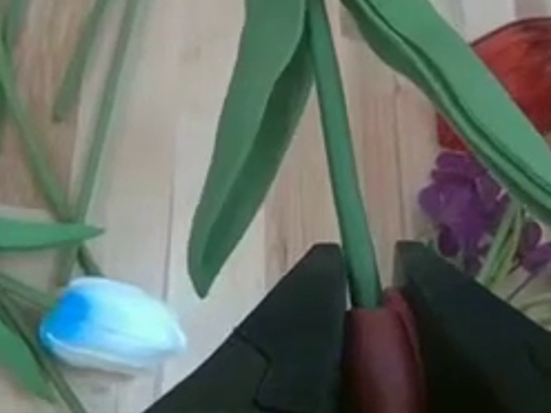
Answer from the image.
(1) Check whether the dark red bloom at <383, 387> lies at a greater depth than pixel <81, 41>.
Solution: no
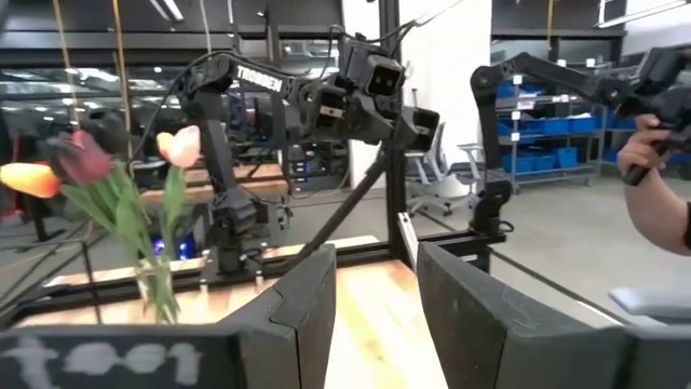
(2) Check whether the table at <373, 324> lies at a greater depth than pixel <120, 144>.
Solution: yes
